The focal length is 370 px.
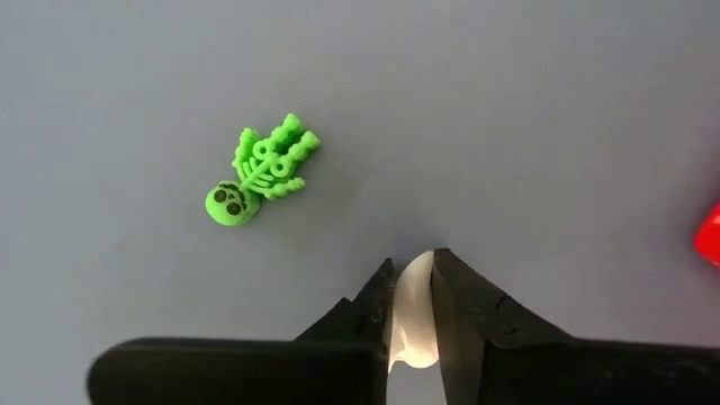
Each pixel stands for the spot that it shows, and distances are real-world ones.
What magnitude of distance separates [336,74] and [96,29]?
0.217 ft

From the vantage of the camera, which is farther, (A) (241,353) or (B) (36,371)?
(B) (36,371)

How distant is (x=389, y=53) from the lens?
0.100 metres

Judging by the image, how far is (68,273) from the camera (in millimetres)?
105

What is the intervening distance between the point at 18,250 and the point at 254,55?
88mm

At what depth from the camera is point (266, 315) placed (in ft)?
0.352

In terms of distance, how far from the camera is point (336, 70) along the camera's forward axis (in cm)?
10.0

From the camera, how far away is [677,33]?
0.330ft

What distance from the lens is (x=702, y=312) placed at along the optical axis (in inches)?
4.33

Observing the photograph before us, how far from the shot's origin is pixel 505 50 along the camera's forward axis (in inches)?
3.95

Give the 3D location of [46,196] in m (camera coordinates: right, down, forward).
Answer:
(-0.090, -0.003, 0.102)

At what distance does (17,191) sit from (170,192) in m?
0.043

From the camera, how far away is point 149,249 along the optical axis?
104 mm

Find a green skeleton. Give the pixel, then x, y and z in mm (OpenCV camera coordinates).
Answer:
(261, 173), at (-26, -8, 92)

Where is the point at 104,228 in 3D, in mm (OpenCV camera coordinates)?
(-74, 7, 103)

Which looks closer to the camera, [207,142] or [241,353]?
[241,353]

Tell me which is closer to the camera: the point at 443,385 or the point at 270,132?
the point at 443,385

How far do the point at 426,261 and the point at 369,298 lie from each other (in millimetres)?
30
